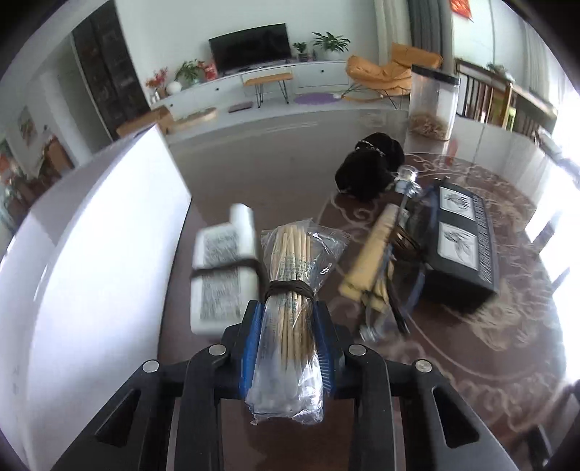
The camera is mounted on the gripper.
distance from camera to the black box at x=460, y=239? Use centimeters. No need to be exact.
Depth: 12 cm.
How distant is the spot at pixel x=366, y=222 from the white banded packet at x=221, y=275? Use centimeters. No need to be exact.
About 13 cm.
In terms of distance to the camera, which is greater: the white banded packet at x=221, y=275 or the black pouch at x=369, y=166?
I think the black pouch.
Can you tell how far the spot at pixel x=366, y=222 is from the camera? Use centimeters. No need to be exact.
The camera is 19 cm from the spot at pixel x=366, y=222.
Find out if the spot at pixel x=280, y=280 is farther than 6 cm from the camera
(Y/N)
Y
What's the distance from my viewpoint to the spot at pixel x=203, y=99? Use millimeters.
Somewhere near 2077 mm.
